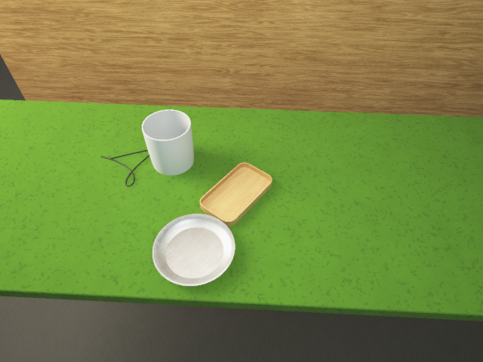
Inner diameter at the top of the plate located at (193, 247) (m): 0.162
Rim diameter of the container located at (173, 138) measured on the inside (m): 0.109
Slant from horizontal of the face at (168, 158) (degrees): 88
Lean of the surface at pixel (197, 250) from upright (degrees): 90
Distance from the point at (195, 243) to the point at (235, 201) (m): 0.140
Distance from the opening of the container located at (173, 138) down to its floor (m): 0.113
